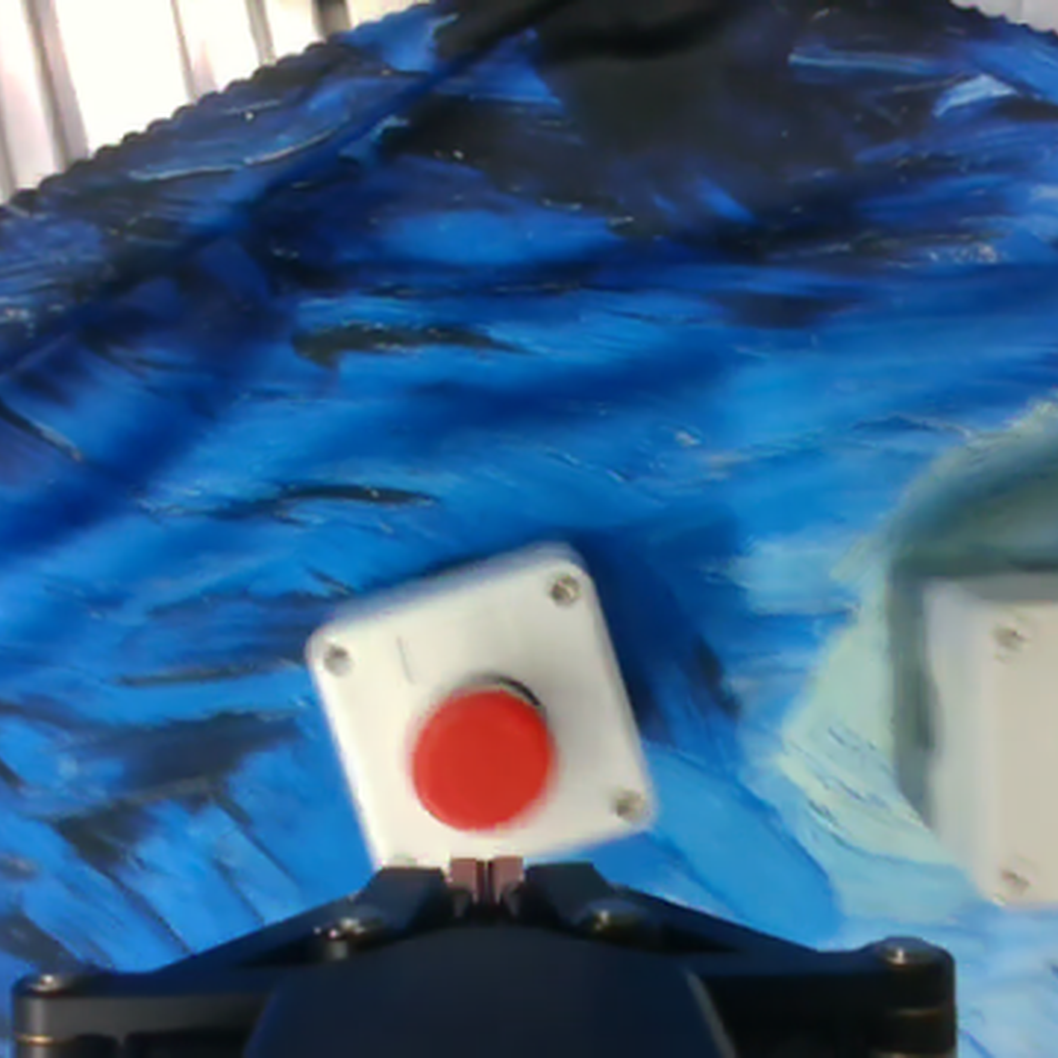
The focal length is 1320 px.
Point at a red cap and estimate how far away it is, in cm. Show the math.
Position in the image: (483, 745)
Endpoints: (429, 811), (535, 705)
Size in pixels = √((535 - 429)² + (811 - 705)²) = 150 px
Actual size ≈ 3.4 cm
Depth = focal length × actual size / size in pixels = 1320 × 3.4 / 150 = 29.9 cm
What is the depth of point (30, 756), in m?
0.401
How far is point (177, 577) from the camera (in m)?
0.392
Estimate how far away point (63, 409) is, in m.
0.387
